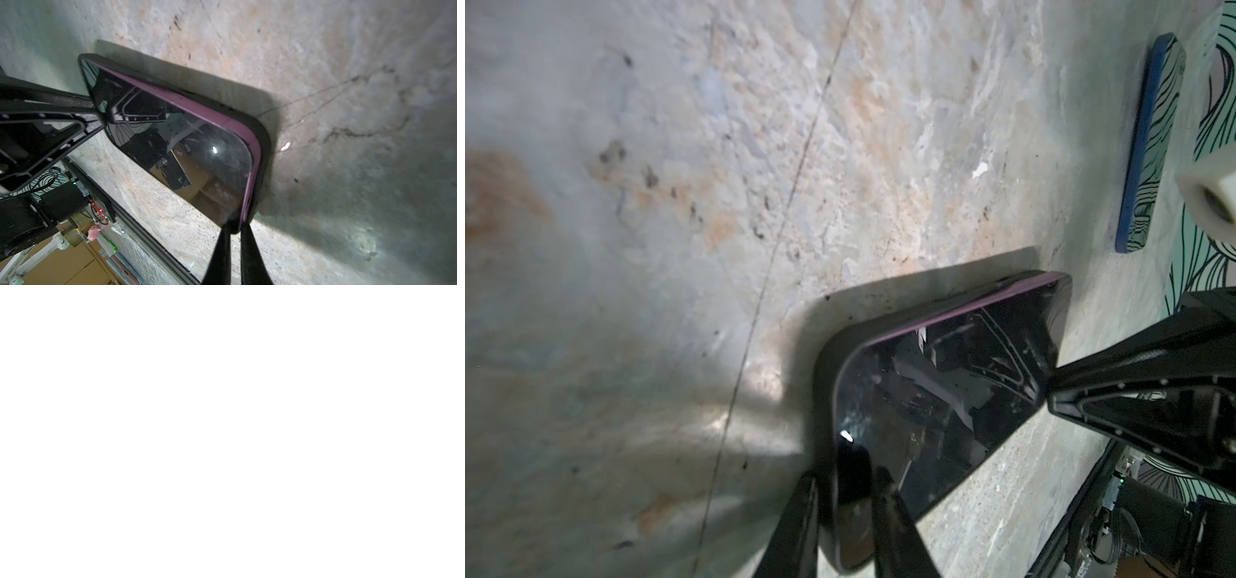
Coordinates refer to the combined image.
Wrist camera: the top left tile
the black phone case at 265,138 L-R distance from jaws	right: 14 millimeters
